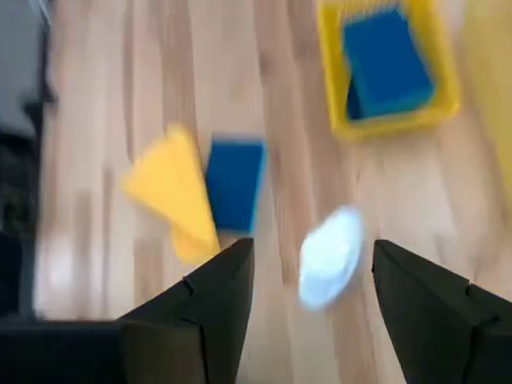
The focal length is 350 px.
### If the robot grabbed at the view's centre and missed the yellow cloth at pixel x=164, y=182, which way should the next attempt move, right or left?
Left.

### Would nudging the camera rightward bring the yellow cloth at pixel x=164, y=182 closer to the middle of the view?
No.

